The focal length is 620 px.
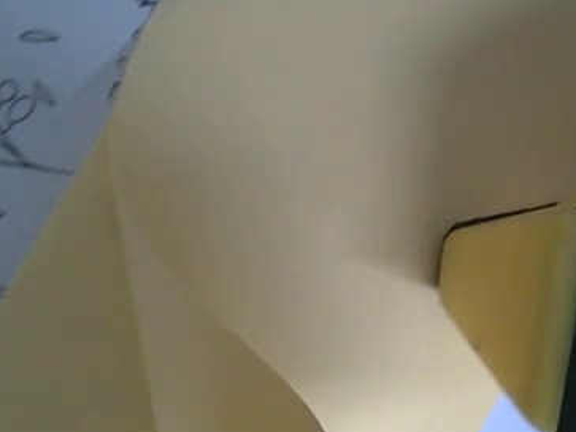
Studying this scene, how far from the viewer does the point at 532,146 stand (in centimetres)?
12.9

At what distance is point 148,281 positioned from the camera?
0.341ft

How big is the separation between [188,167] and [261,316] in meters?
0.030

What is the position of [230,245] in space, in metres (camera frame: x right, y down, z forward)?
(-0.010, 0.005, 0.109)

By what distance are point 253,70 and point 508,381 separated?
0.218 ft

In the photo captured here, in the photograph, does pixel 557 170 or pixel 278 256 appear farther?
pixel 557 170

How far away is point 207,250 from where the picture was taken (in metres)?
0.108

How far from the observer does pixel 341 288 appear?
0.385ft

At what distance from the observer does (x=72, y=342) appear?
100 mm

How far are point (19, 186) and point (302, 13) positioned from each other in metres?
0.054

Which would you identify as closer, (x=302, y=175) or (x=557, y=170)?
(x=302, y=175)

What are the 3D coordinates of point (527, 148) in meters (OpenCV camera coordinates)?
(0.050, -0.014, 0.129)

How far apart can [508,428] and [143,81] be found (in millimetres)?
106

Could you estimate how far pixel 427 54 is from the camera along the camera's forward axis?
0.119 m

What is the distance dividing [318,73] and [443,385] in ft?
0.226

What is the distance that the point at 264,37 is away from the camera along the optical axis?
4.23 inches

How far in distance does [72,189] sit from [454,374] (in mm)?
84

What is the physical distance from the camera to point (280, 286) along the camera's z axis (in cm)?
11.3

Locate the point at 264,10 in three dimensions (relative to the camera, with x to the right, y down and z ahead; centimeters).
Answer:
(-0.4, -3.4, 10.7)

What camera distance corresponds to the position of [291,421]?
0.116 m

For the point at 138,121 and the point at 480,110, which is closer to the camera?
the point at 138,121
